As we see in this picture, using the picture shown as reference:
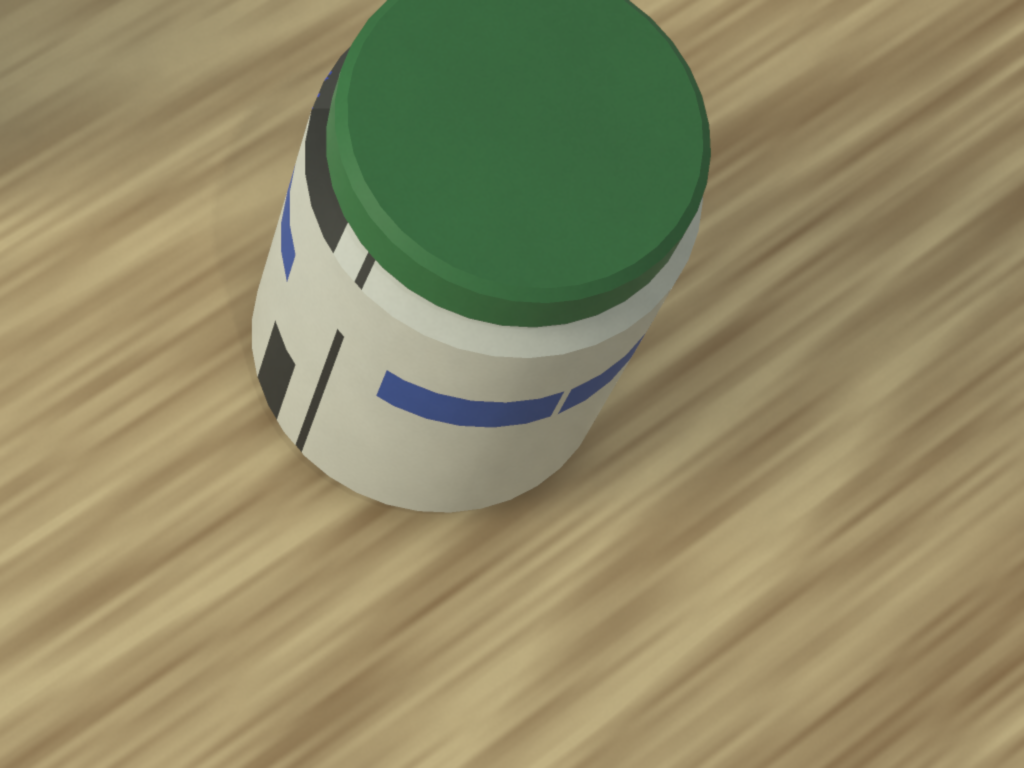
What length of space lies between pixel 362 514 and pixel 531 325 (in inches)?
3.83

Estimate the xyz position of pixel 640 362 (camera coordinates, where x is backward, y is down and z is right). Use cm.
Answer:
(-68.5, -0.5, 2.8)

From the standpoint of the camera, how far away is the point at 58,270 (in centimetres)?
66.7

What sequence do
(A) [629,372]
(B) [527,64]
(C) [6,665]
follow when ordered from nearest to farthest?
(B) [527,64] < (C) [6,665] < (A) [629,372]

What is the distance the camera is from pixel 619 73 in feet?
1.92

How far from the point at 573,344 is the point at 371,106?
0.06m

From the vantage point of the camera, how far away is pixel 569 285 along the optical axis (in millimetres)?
568

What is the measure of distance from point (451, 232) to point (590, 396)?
66 millimetres

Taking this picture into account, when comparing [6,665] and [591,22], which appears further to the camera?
[6,665]

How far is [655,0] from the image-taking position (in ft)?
2.37

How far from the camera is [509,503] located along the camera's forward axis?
667mm

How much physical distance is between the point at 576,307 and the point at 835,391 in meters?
0.13

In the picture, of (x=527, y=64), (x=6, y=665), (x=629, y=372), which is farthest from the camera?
(x=629, y=372)

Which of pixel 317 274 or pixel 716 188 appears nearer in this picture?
pixel 317 274

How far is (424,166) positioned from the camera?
0.57 meters

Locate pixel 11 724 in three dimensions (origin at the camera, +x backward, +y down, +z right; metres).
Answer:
(-0.628, 0.067, -0.099)

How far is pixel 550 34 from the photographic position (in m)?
0.59

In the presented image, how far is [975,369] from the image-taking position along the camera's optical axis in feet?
2.30

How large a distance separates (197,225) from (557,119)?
0.406ft

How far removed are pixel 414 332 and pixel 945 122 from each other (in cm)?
19.0

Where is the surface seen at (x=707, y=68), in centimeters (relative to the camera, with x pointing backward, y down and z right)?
(-71.7, -7.1, 4.4)

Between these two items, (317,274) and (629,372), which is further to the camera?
(629,372)

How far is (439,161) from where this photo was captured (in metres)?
0.57
